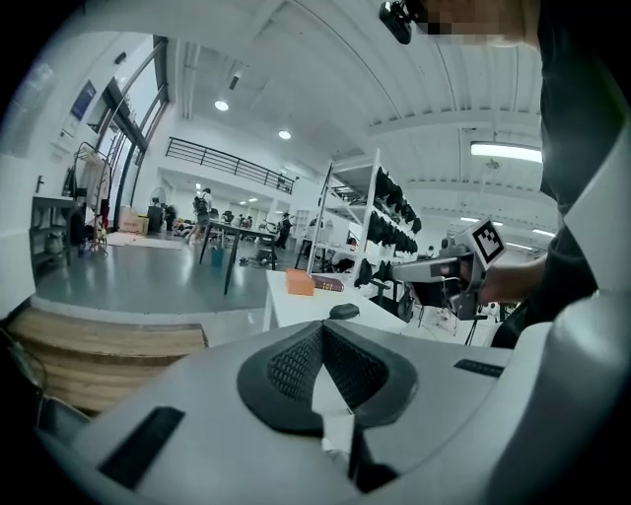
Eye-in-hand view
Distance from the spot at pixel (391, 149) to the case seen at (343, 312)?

about 2.90 m

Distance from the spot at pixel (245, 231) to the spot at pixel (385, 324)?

about 1.61 m

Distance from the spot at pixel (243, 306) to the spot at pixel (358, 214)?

about 1.50 m

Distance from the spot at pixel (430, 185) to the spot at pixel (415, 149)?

about 1.31 m

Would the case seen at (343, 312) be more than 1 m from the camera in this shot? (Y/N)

N

